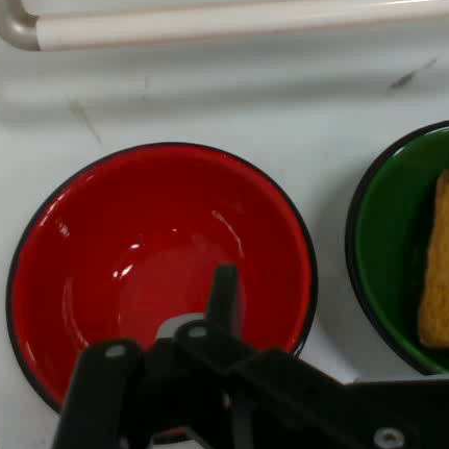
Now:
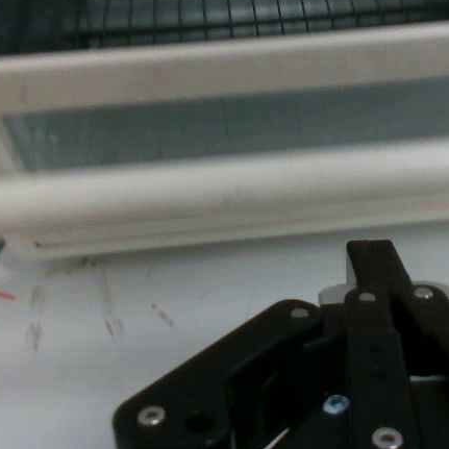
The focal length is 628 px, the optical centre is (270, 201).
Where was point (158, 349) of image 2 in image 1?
out of view
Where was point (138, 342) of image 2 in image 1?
out of view
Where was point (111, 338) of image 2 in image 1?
out of view
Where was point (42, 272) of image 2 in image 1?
out of view
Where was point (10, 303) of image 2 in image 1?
out of view
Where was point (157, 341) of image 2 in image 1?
out of view
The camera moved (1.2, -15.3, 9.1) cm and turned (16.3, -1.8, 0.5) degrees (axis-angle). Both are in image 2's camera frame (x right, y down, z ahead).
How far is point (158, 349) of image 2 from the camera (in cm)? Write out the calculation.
Match in image 1: out of view, so can't triangulate
Estimated depth: about 42.2 cm
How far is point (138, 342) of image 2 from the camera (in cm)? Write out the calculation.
Match in image 1: out of view, so can't triangulate
Estimated depth: about 42.7 cm
